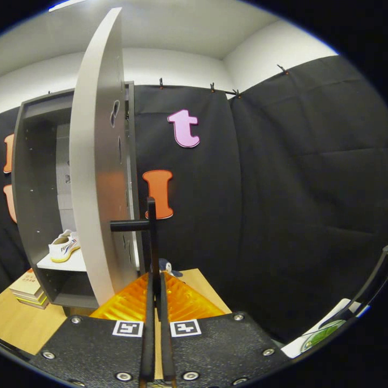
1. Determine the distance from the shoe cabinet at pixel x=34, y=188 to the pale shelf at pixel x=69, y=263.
Approximately 31.0 centimeters.
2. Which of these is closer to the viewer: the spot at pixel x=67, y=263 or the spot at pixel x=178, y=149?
The spot at pixel x=67, y=263, by the look of it.
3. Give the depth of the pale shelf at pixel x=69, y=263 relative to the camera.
The depth is 39.8 centimeters.
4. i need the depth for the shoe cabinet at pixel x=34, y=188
I'd say 40.6 centimeters.
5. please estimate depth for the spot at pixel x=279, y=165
Around 84.9 centimeters.
